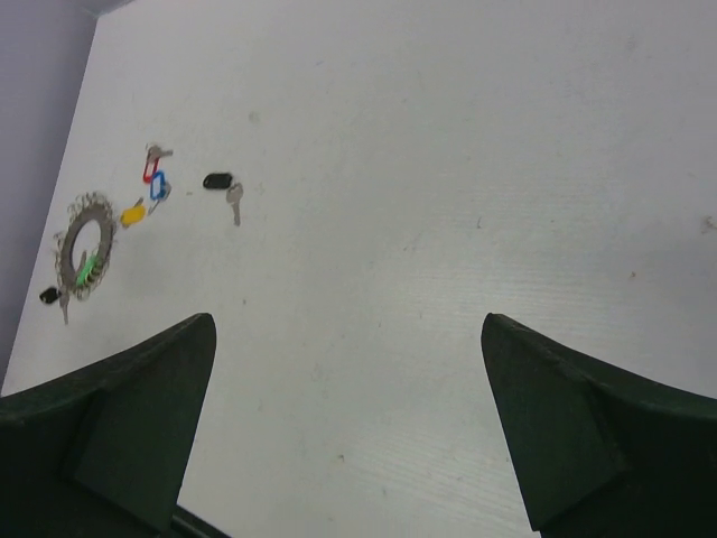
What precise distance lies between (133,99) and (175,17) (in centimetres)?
14.0

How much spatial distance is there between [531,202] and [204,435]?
38.9 centimetres

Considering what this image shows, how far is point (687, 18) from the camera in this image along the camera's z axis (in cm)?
29.8

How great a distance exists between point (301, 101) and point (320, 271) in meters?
0.20

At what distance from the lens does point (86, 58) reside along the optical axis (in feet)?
2.77

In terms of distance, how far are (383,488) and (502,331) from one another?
0.872ft

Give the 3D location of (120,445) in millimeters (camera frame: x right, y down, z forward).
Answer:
(-48, 36, 88)

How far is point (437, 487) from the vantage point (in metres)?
0.32

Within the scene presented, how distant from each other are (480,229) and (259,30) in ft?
1.32

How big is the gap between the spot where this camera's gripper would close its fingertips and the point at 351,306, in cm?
24.6

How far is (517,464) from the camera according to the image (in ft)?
0.39

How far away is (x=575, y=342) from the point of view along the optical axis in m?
0.29

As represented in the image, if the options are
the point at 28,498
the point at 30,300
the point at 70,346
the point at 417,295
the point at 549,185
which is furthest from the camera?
the point at 30,300

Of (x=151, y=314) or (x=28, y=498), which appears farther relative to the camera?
(x=151, y=314)

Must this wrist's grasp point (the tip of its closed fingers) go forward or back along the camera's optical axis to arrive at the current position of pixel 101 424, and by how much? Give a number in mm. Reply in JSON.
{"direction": "back", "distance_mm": 68}

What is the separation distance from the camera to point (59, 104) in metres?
0.81

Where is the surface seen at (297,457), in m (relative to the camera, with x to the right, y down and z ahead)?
(-0.053, 0.170, 0.393)

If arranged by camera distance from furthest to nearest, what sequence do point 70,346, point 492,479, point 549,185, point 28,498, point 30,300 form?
point 30,300, point 70,346, point 549,185, point 492,479, point 28,498

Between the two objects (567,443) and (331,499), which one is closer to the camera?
(567,443)

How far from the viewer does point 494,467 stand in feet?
1.00

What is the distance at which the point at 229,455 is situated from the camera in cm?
43.6

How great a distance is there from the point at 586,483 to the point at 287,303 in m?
0.37

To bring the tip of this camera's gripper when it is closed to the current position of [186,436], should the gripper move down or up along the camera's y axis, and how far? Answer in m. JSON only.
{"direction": "down", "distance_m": 0.028}

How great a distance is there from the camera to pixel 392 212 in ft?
1.29

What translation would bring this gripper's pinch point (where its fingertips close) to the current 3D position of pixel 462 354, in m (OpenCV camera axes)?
(0.083, 0.047, 0.184)

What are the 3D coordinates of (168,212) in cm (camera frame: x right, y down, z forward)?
(-24.5, -7.2, 57.4)

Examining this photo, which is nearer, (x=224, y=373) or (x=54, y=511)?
(x=54, y=511)
